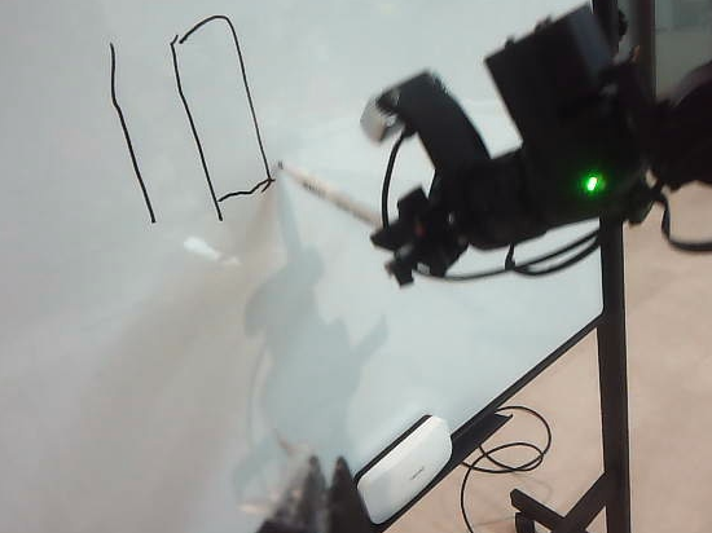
### For alignment with the whiteboard at (146, 364), would you move the gripper left or right?
left

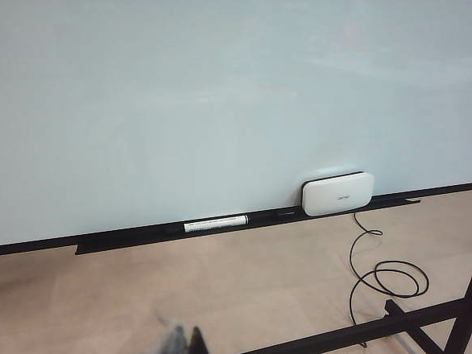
### For alignment with the whiteboard at (113, 114), would you move the gripper left or right?
left

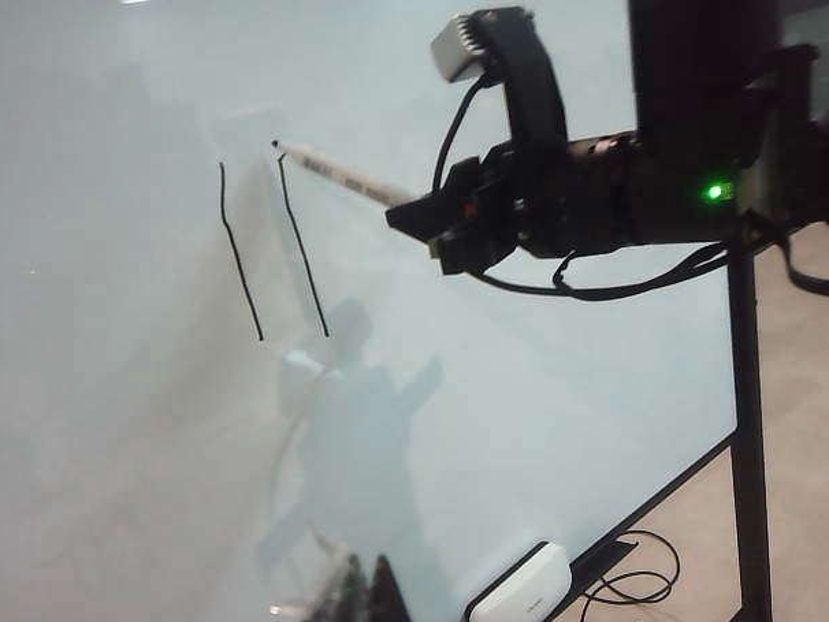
### For alignment with the whiteboard at (168, 454), would you move the gripper left or right?
left

